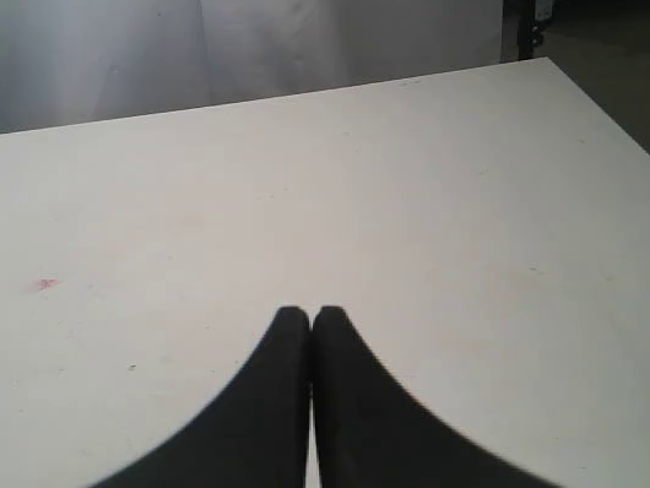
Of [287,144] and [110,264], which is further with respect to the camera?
[287,144]

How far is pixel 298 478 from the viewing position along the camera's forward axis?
0.064 m

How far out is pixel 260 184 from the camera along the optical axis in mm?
528

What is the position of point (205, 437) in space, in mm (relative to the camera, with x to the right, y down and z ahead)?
(-14, 22, 71)

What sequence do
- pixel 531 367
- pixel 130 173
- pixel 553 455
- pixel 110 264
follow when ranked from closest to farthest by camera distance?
pixel 553 455 < pixel 531 367 < pixel 110 264 < pixel 130 173

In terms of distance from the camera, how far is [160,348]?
380mm

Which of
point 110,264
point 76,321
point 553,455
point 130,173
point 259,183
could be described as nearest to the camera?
point 553,455

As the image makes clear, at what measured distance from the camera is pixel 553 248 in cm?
41.9

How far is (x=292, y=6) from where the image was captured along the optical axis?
0.753 meters

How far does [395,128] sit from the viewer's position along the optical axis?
0.587 metres

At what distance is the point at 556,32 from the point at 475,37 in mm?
2050

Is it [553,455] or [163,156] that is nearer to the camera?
[553,455]

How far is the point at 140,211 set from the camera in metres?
0.514

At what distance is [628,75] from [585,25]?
1.842ft

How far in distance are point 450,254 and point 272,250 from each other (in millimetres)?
129

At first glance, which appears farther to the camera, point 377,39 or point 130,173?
point 377,39

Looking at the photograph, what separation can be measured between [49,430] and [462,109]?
0.459 m

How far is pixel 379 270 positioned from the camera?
16.47 inches

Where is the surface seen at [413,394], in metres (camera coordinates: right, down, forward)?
(0.048, 0.081, 0.334)

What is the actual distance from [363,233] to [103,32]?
51.6cm

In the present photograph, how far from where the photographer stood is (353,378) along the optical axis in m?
0.088

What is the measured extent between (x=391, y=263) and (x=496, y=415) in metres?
0.135

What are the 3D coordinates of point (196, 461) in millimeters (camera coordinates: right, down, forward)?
(-14, 23, 65)
